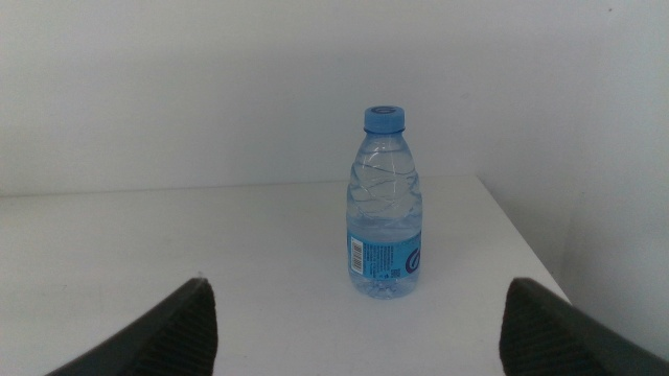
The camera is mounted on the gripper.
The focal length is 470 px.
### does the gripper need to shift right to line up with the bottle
Yes.

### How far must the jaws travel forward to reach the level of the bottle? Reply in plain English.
About 10.3 inches, forward only.

